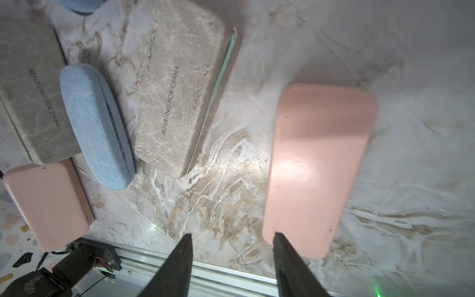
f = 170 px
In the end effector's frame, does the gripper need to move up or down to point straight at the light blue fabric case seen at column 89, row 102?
It's up.

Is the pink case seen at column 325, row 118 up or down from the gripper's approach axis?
It's up.

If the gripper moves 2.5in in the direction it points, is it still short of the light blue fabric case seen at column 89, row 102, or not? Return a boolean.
True

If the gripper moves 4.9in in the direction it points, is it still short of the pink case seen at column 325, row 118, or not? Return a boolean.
False

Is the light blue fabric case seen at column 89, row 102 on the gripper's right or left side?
Left.

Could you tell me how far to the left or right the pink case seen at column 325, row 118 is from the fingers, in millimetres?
68mm right or so.

